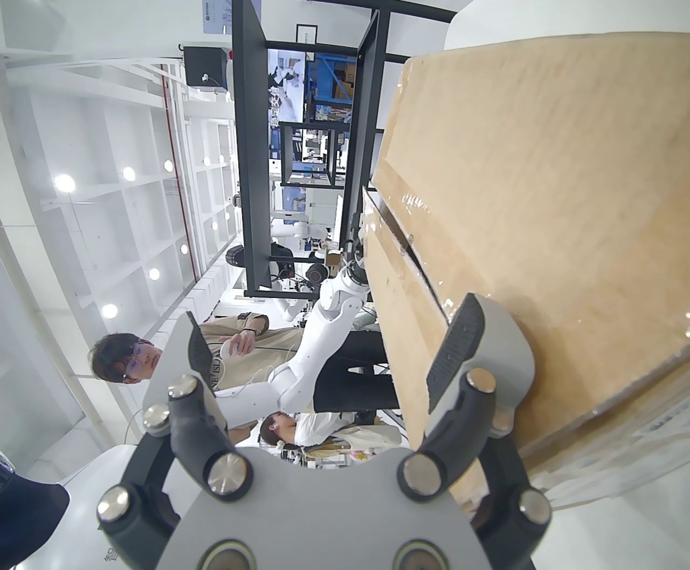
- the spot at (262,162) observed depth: 0.854 meters
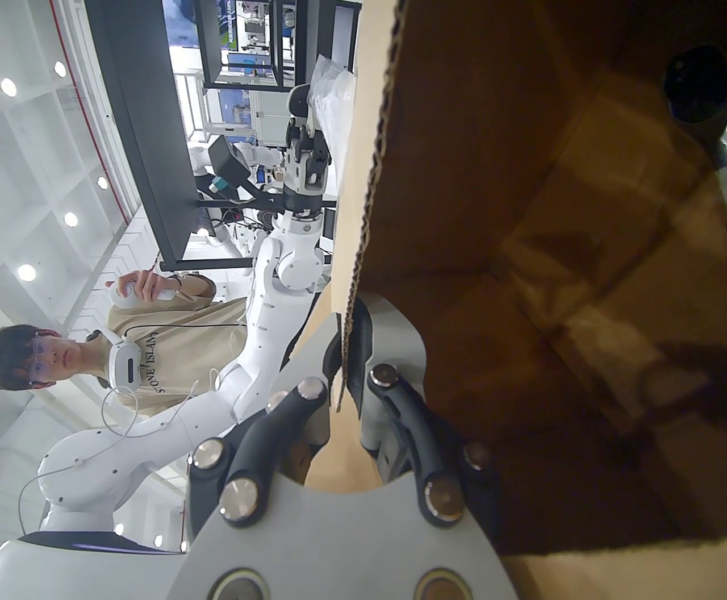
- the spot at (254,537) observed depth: 0.049 meters
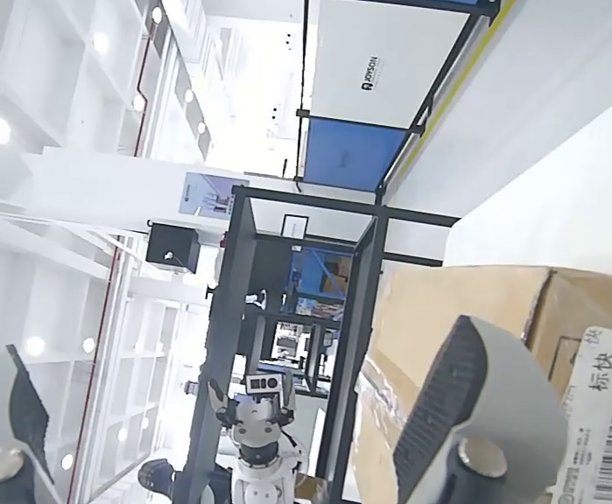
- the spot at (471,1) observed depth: 2.910 meters
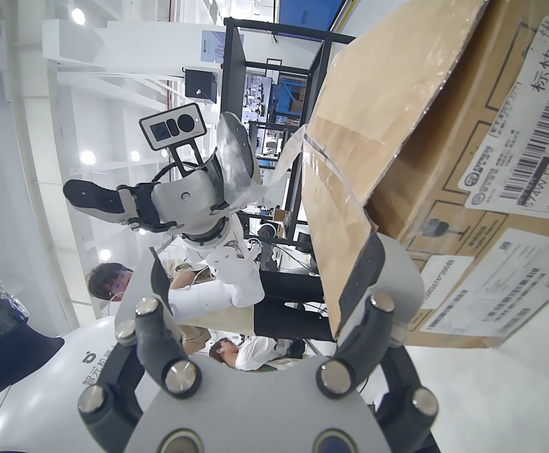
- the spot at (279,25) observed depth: 0.599 meters
